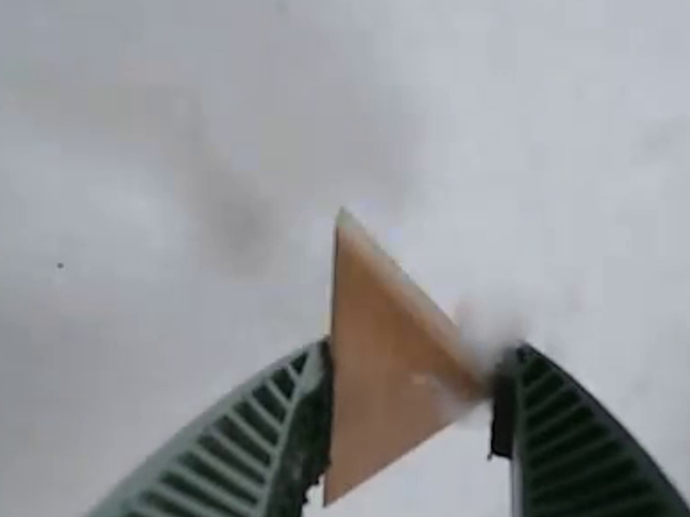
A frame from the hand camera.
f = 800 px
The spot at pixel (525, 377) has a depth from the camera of 12 centimetres.
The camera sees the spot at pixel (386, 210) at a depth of 15 centimetres.
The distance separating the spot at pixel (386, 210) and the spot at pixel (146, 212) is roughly 4 centimetres.
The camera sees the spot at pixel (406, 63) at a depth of 13 centimetres.
